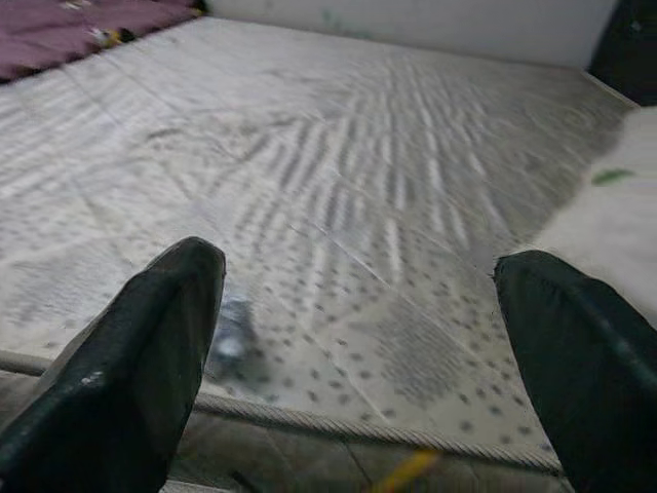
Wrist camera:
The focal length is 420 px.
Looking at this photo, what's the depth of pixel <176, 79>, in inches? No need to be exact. I'd say 32 in.
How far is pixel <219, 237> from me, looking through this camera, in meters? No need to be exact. Roughly 0.42 m.
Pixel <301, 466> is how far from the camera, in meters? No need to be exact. Around 0.27 m.
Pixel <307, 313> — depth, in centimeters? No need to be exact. I'd estimate 35 cm.
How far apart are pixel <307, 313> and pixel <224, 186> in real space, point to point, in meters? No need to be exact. Approximately 0.23 m.
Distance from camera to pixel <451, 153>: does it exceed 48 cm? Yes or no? Yes.
